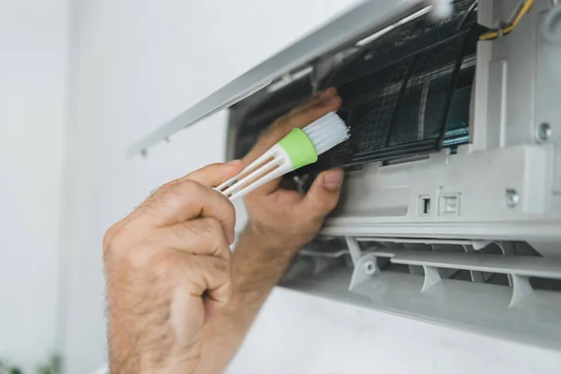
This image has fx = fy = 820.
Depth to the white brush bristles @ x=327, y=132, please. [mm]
506 mm
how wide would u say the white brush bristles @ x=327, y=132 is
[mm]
19 mm
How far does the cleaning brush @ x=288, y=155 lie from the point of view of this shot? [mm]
491 mm
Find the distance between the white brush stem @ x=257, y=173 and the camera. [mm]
503 mm
